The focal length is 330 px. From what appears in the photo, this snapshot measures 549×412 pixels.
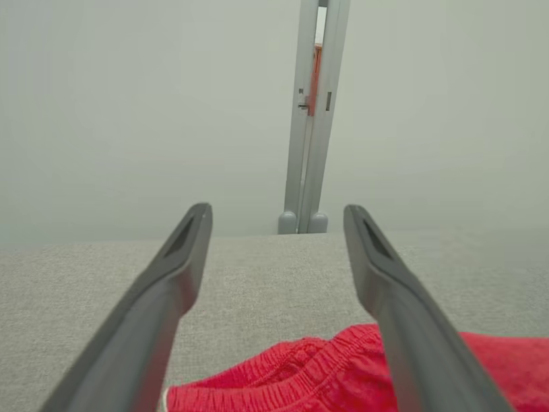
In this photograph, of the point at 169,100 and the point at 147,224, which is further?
the point at 147,224

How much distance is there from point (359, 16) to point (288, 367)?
0.566 metres

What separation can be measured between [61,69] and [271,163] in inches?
15.77

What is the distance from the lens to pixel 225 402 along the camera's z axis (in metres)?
0.172

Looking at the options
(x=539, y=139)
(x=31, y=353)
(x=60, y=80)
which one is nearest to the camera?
(x=31, y=353)

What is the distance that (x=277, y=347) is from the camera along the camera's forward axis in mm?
226

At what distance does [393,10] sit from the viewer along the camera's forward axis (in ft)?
1.826

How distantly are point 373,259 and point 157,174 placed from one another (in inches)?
24.12

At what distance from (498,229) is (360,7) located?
0.416m

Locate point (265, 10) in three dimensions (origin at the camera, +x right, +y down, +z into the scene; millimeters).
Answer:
(-15, -327, 535)

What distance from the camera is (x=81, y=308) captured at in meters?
0.278

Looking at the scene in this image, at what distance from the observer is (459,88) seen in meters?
0.641

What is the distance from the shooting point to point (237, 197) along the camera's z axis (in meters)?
0.688

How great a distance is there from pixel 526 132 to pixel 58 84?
0.936m

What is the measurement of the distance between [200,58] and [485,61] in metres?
0.539

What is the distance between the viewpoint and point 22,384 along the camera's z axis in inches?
8.43

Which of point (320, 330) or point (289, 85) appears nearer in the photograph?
point (320, 330)

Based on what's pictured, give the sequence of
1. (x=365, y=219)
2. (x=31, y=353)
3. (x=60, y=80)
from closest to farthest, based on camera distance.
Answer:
1. (x=365, y=219)
2. (x=31, y=353)
3. (x=60, y=80)

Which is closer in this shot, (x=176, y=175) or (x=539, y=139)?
(x=176, y=175)

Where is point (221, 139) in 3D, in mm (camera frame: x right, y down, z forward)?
(-100, -129, 624)

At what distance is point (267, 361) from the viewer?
0.220 meters

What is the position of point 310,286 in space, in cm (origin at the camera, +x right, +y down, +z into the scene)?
(3.6, 7.7, 32.1)

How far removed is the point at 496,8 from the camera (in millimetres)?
579
